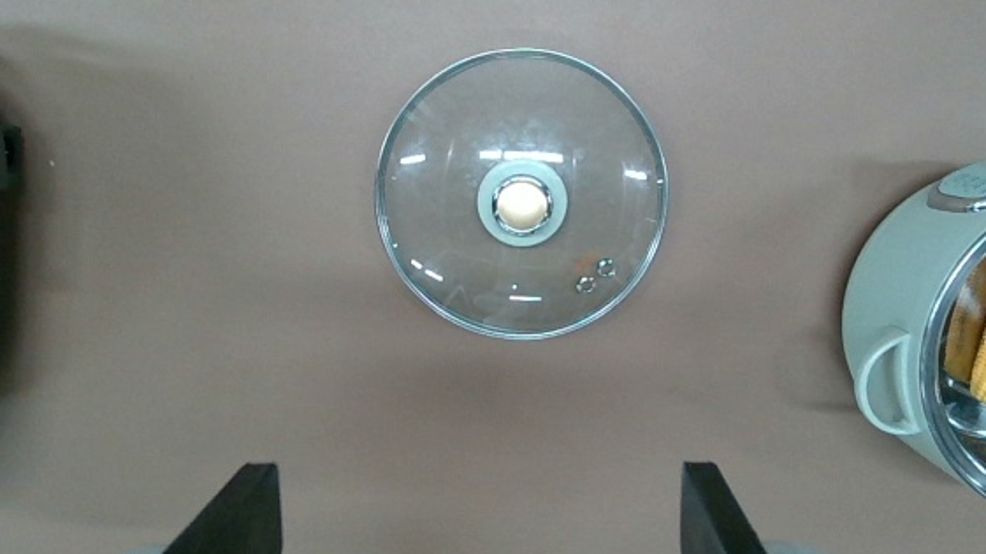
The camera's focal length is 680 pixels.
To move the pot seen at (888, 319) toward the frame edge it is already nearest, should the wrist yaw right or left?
Left.
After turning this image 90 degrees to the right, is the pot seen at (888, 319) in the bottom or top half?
Bottom.
